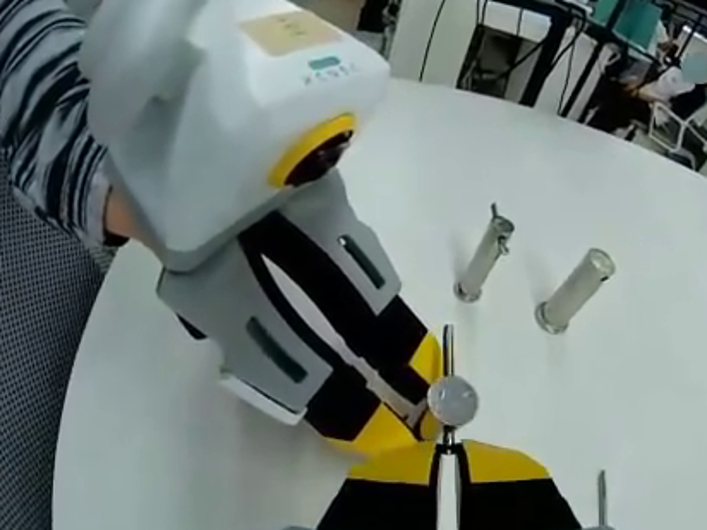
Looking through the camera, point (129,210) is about 9.3 cm away.
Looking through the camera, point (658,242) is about 29.0 cm away.
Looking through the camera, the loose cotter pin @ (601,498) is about 13.6 cm away.
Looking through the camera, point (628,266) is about 25.9 cm away.
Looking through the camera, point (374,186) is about 28.8 cm away.
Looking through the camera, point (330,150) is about 8.7 cm away.
